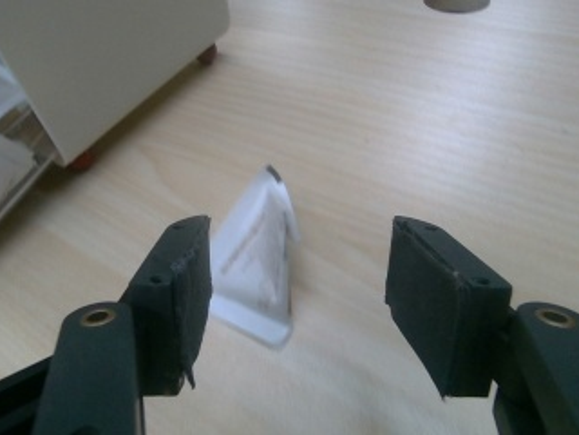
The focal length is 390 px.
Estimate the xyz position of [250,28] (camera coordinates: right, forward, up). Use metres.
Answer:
(-0.032, 0.314, 0.152)

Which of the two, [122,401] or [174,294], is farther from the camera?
[174,294]

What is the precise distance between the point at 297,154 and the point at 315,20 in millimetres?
162

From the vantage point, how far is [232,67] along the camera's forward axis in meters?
0.276

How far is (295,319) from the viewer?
0.499ft

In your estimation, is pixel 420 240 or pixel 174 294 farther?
pixel 420 240

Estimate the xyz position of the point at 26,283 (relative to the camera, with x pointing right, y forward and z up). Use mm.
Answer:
(-117, 166, -29)

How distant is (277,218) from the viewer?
17.4 centimetres

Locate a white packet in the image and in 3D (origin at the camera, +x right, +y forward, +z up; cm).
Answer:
[257,254], at (-1.3, 16.4, -1.5)

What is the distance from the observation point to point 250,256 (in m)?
0.164

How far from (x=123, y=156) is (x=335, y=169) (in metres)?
0.119

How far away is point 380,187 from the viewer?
0.195 metres

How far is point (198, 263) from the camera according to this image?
0.085 m

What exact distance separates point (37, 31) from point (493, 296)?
187mm

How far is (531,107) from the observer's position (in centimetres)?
23.0

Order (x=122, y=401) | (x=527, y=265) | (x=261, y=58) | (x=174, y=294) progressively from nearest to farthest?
(x=122, y=401) → (x=174, y=294) → (x=527, y=265) → (x=261, y=58)

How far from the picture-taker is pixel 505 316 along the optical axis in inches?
2.83

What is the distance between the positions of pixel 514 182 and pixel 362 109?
3.55 inches
